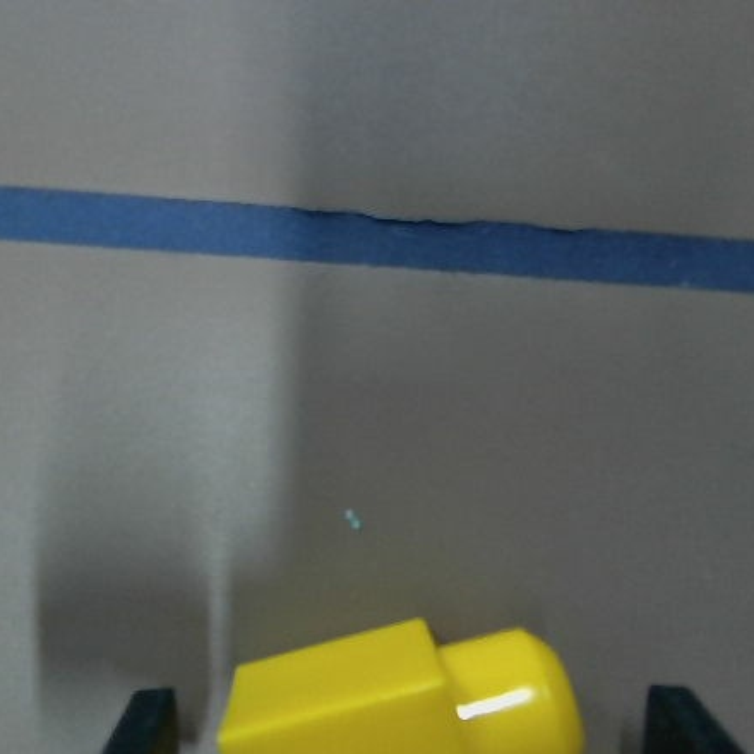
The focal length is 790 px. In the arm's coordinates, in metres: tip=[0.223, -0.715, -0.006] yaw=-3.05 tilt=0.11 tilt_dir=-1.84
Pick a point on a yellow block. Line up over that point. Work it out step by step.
Yellow block: at (403, 718)
Spot straight below the gripper: (415, 699)
Gap right in the image: about -0.006 m
Gap up in the image: about 0.011 m (measured in the arm's xy plane; from this camera angle, the point appears below the landing spot)
Image right, in the arm's axes = (cos(yaw), sin(yaw)) = (cos(-3.05), sin(-3.05)) = (-0.996, -0.091)
Image up, in the arm's axes = (-sin(yaw), cos(yaw)) = (0.091, -0.996)
Move = gap right * image right + gap up * image up = -0.006 * (-0.996, -0.091) + 0.011 * (0.091, -0.996) = (0.007, -0.010) m
New position = tip + move = (0.223, -0.715) + (0.007, -0.010) = (0.230, -0.725) m
Distance to move = sqrt(0.007^2 + (-0.010)^2) = 0.012 m
Lined up before moving (within 0.02 m)? 0.012 < 0.02, so yes
